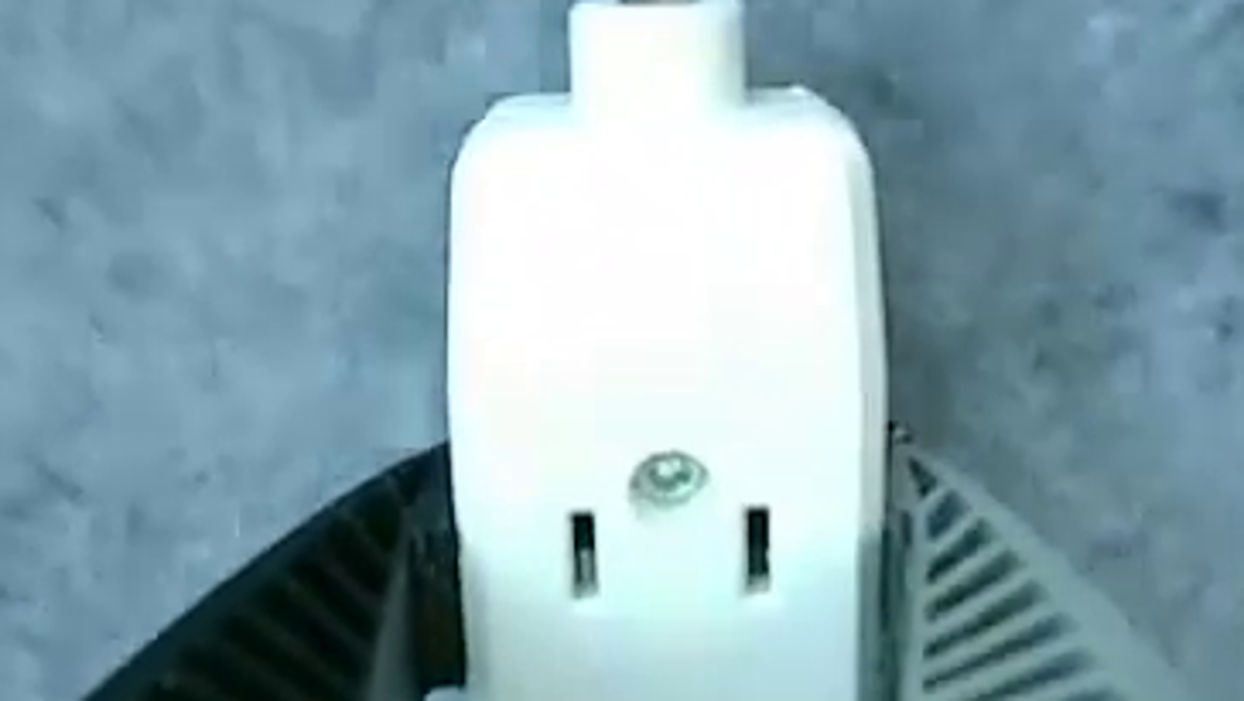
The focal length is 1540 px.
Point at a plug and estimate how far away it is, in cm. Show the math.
Location: (668, 268)
Opposite edges: (449, 393), (883, 393)
Span in the image = 883 - 449 = 434 px
True span ≈ 3.1 cm
Distance = focal length * true span / span in the image = 1540 * 3.1 / 434 = 11.0 cm
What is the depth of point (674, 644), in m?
0.113
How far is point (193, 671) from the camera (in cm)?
9.9
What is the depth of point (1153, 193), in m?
0.123
